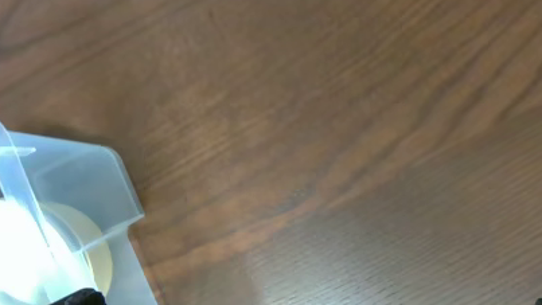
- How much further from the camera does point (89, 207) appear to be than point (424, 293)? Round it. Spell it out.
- Five centimetres.
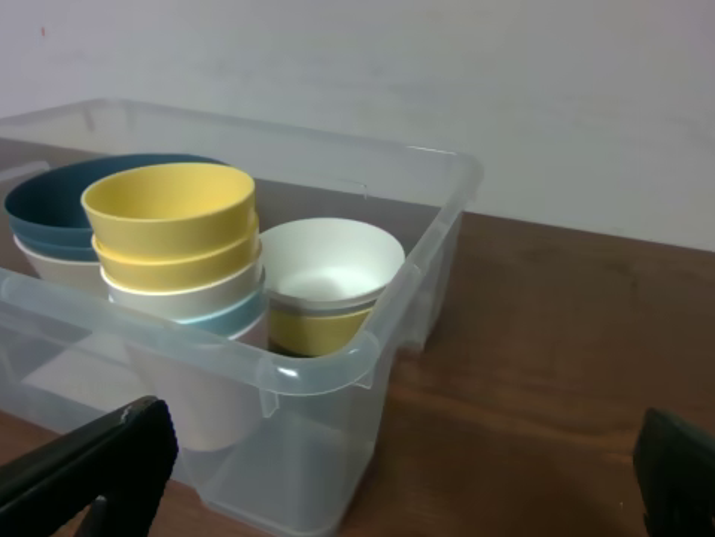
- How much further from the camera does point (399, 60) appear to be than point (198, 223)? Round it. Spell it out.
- Thirty-three centimetres.
